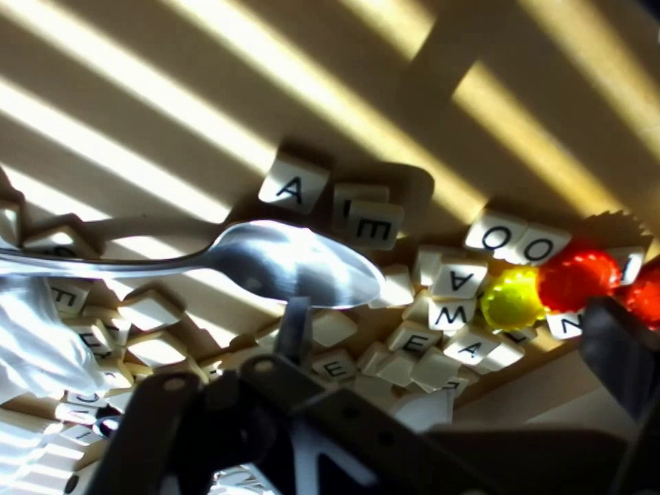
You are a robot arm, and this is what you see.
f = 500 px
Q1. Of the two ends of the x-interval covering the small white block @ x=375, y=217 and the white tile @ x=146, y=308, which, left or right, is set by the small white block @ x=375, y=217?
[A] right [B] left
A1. [A]

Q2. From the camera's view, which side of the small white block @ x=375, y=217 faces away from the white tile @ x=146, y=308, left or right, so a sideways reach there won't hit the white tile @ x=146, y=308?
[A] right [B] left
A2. [A]

